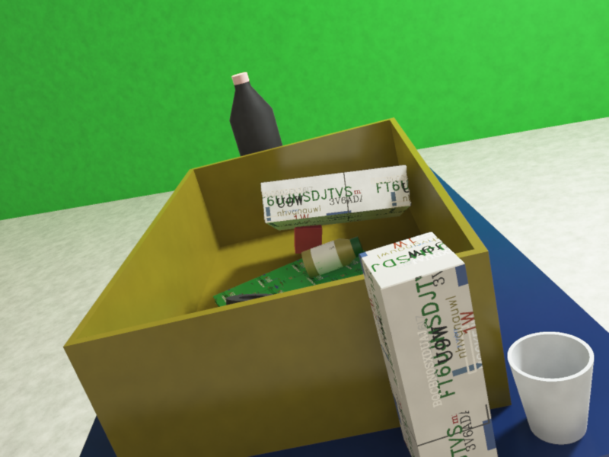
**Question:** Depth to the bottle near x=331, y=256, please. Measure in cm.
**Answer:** 85.5 cm.

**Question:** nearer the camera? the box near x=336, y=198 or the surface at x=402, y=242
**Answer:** The surface at x=402, y=242.

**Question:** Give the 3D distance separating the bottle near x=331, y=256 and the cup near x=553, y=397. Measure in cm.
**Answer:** 43.3 cm.

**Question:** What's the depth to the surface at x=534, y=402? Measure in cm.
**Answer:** 48.3 cm.

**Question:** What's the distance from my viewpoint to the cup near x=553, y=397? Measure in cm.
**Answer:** 46.7 cm.

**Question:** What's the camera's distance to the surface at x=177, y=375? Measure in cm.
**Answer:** 54.2 cm.

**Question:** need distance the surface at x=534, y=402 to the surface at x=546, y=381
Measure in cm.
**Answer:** 3.2 cm.

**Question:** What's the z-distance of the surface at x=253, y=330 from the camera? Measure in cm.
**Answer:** 52.3 cm.

